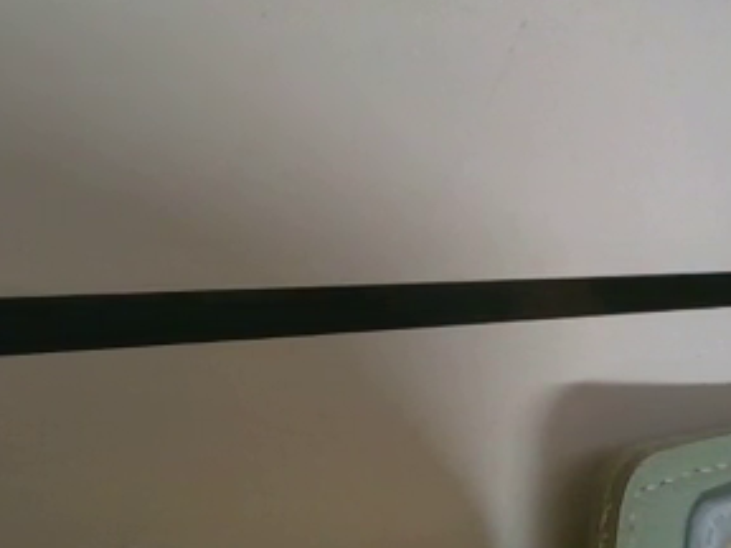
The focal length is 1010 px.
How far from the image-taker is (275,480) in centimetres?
8.4

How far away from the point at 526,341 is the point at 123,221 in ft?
0.129

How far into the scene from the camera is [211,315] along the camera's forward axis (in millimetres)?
80

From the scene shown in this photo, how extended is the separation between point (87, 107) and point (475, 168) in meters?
0.034

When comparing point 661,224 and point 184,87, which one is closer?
point 184,87

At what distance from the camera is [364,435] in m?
0.087

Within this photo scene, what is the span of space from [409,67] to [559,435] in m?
0.039

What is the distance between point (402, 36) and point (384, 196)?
14mm

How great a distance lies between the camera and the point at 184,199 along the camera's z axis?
78 millimetres

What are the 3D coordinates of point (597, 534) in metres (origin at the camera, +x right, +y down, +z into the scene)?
(0.023, 0.026, 0.100)

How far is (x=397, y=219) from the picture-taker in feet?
0.287

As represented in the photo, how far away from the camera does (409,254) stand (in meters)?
0.088

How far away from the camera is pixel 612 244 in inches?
3.95

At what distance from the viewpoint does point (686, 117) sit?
105 mm

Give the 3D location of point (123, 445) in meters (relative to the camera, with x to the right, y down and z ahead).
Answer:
(-0.017, 0.013, 0.077)

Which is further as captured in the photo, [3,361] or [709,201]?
[709,201]

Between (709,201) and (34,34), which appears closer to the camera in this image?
(34,34)

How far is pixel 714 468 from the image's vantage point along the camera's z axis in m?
0.102

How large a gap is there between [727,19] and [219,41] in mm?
59

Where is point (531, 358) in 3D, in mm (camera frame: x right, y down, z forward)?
(16, 8, 96)
